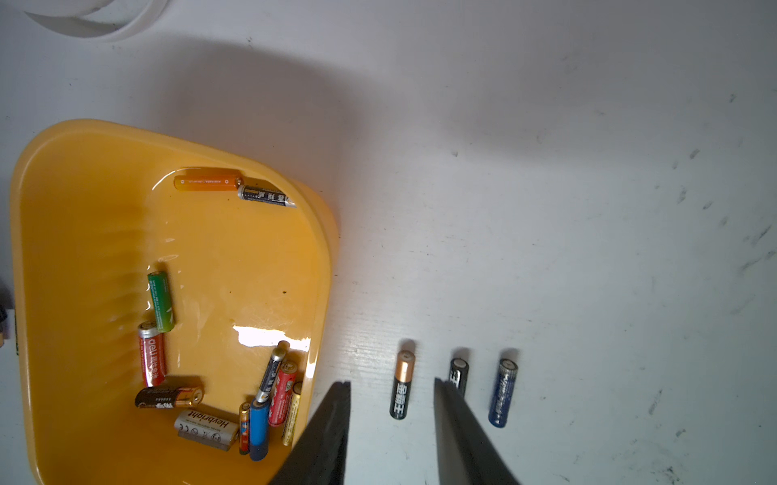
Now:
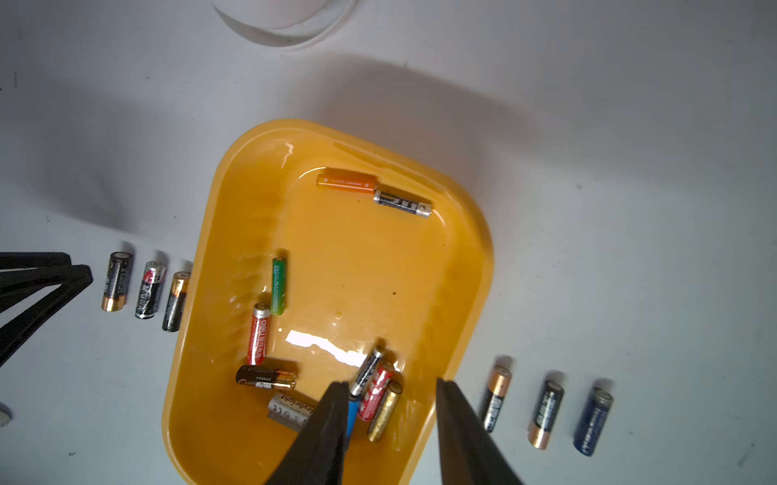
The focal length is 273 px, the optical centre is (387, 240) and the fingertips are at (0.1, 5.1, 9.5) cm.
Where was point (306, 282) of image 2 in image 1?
[192, 293]
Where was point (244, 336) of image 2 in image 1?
[136, 358]
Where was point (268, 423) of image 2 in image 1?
[181, 442]
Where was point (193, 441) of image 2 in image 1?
[85, 474]
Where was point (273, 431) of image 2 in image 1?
[188, 449]
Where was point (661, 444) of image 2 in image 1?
[572, 405]
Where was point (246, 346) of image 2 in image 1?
[140, 368]
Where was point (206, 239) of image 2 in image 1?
[21, 267]
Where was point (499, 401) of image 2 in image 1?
[405, 387]
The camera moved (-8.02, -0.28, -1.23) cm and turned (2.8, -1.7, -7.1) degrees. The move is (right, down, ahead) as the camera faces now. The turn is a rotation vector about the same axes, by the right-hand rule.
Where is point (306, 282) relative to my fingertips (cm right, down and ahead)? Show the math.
Same point in image 1: (192, 293)
Lens distortion: small
Without the rotation = (192, 293) rotated by (-2.8, 1.7, 7.1) degrees = (197, 282)
Shift in x = 197 − 306 = -109 px
Pixels from centre = 197 − 387 = -190 px
Depth = (focal length × move right − pixels from centre × move ahead) / shift = (273 × (-8.02) − (-190) × (-1.23)) / (-109) = (-2189.46 − 233.7) / (-109) = -2423.16 / (-109) = 22.2 cm
Right of the camera ≈ -6.6 cm
Down from the camera ≈ 3.2 cm
Offset = (right, down, depth) − fingertips = (-6.6, 3.2, 22.2) − (0.1, 5.1, 9.5) = (-6.7, -1.9, 12.7) cm
Would closing now pinch that exact spot? no
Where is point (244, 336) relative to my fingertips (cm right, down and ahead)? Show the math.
Same point in image 1: (136, 358)
Lens distortion: small
Without the rotation = (136, 358) rotated by (-2.8, 1.7, 7.1) degrees = (133, 339)
Shift in x = 133 − 244 = -111 px
Pixels from centre = 133 − 387 = -254 px
Depth = (focal length × move right − pixels from centre × move ahead) / shift = (273 × (-8.02) − (-254) × (-1.23)) / (-111) = (-2189.46 − 312.42) / (-111) = -2501.88 / (-111) = 22.5 cm
Right of the camera ≈ -11.8 cm
Down from the camera ≈ 7.4 cm
Offset = (right, down, depth) − fingertips = (-11.8, 7.4, 22.5) − (0.1, 5.1, 9.5) = (-11.9, 2.3, 13.0) cm
Would closing now pinch that exact spot? no
